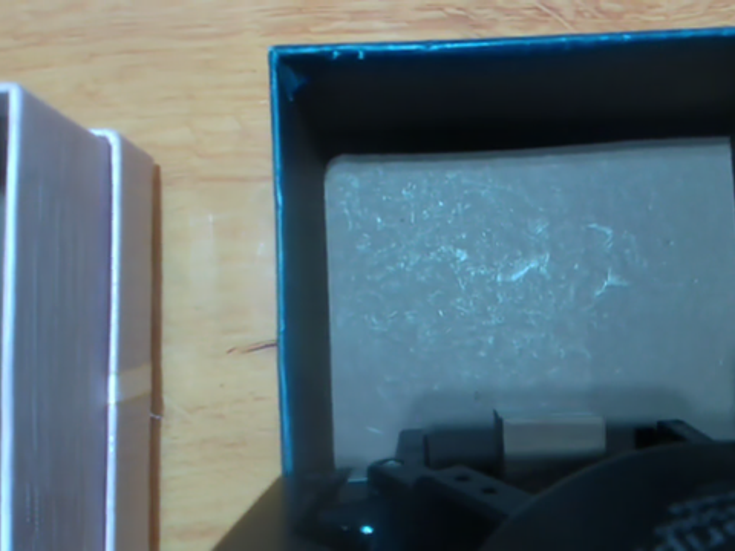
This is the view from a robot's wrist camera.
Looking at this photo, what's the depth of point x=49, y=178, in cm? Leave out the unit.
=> 18.4
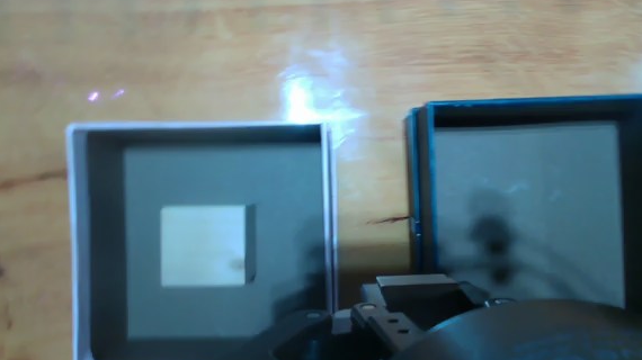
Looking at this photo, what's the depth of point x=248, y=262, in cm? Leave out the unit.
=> 32.6
